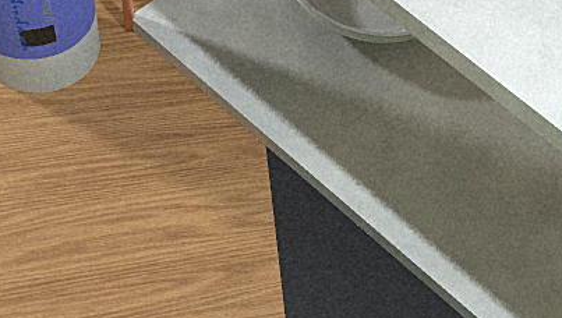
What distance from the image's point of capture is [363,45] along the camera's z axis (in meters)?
0.76

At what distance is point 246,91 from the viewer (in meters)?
0.73

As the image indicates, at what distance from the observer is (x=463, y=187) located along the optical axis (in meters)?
0.70

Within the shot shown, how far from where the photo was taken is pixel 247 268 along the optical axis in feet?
2.20

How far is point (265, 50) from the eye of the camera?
0.75 meters

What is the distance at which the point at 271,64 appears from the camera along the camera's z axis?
0.74 m
